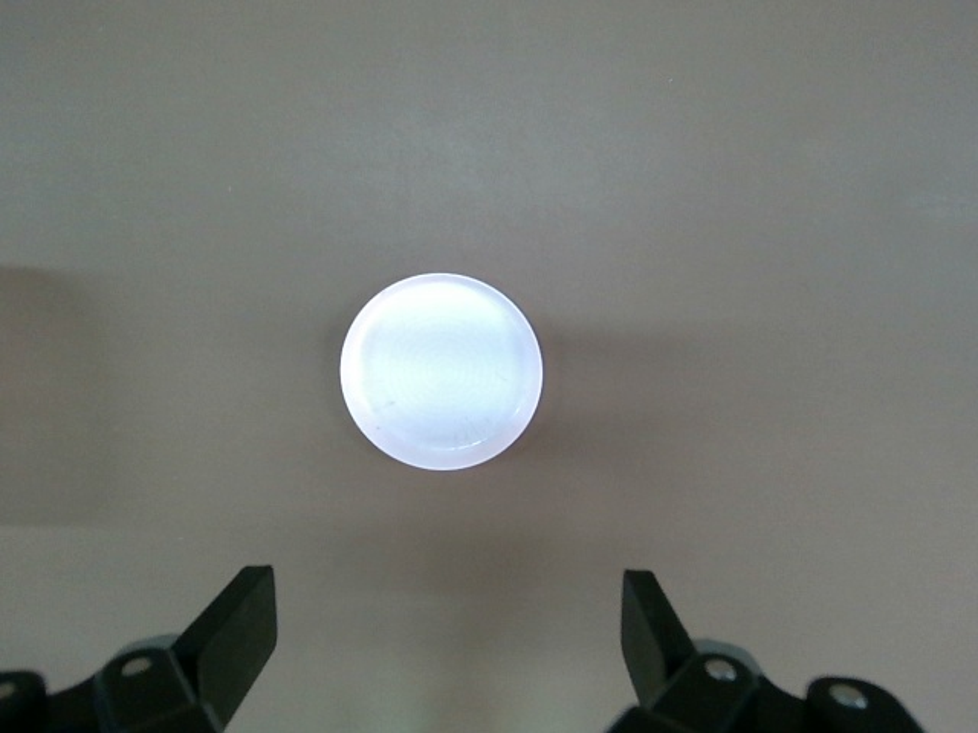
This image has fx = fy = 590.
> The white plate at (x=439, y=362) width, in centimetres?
18.5 cm
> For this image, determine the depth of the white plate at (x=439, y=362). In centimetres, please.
55.5 cm
